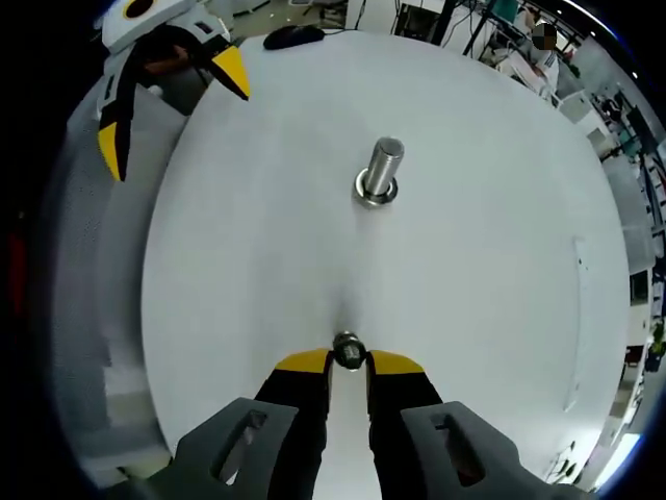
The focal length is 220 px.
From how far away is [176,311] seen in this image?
15.2cm

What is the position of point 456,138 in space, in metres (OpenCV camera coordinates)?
(0.136, -0.138, 0.209)

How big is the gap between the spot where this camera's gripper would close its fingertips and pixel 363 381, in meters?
0.047

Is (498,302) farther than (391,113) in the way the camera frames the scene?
No

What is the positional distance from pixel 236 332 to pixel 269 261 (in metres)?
0.063

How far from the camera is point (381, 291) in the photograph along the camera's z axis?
16.7 centimetres

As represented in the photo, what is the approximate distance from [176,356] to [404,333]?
0.202 meters

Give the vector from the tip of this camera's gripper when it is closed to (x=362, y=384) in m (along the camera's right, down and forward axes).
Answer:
(0.013, 0.039, 0.025)

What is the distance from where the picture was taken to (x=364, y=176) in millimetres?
170

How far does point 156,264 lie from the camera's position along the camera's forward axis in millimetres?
160

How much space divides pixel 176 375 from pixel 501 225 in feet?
1.166

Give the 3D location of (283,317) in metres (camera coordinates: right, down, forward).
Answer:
(-0.044, 0.047, 0.159)

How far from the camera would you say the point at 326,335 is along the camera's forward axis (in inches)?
6.21

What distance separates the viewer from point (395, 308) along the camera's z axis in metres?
0.165

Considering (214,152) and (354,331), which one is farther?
(214,152)

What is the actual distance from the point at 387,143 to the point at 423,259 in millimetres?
98

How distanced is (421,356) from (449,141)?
225 mm

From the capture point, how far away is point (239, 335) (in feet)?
0.503

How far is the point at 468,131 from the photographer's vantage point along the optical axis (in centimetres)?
21.4

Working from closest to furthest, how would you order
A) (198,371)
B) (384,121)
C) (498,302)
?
(198,371) < (498,302) < (384,121)

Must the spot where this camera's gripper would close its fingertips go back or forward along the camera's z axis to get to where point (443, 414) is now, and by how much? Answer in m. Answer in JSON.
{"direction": "back", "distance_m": 0.076}

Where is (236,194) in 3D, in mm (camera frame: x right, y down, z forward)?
(-94, -55, 178)

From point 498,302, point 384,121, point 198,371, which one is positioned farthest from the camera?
point 384,121

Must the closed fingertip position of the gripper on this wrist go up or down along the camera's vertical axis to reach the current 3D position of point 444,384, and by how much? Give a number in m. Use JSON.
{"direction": "down", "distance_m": 0.051}

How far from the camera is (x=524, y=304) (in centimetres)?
17.1

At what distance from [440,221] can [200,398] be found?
272mm

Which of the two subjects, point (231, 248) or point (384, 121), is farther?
point (384, 121)
